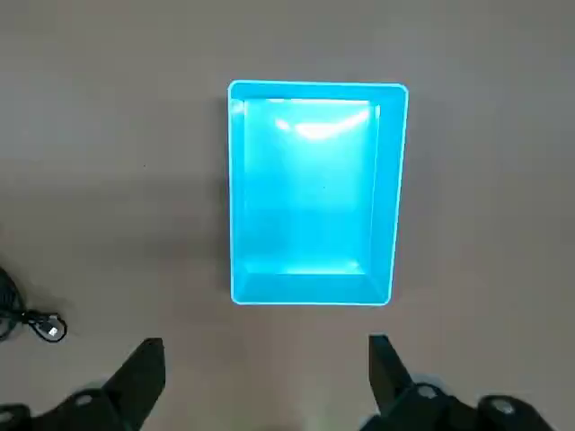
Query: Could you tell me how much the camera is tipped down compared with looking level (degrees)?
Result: Roughly 78 degrees
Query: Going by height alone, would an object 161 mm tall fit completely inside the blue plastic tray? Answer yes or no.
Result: No
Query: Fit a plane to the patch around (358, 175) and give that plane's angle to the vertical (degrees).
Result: Roughly 89 degrees
